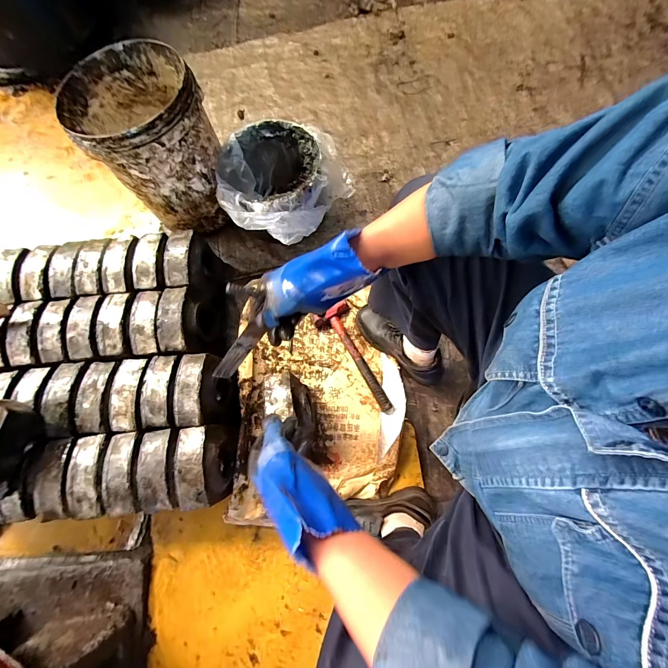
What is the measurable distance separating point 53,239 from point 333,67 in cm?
115.2

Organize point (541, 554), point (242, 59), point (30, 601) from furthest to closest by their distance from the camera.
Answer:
point (242, 59)
point (30, 601)
point (541, 554)

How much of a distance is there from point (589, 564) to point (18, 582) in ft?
3.493

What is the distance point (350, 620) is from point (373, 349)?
58.8 cm

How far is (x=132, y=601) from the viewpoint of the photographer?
649 millimetres

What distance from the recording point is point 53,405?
617mm

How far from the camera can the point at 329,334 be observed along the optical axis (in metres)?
0.813

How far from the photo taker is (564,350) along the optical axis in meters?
0.218

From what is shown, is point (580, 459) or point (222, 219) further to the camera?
point (222, 219)

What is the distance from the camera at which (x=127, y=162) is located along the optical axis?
0.638 meters

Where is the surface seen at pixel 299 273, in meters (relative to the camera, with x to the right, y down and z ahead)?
(-0.043, -0.074, 0.366)

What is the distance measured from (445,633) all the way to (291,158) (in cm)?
100.4

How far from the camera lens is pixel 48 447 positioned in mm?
614

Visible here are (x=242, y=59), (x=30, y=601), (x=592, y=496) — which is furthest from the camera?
(x=242, y=59)

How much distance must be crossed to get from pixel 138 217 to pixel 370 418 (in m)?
0.952

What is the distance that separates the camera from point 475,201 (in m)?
0.306

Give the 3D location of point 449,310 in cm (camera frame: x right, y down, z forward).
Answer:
(17.0, -3.4, 43.5)

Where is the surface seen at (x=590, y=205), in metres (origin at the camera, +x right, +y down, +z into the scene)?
(0.197, -0.099, 0.228)

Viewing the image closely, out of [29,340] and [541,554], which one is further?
[29,340]

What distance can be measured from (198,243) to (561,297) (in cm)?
76.2

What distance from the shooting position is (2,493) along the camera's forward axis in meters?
0.562

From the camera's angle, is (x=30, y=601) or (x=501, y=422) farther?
(x=30, y=601)

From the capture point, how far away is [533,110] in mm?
884
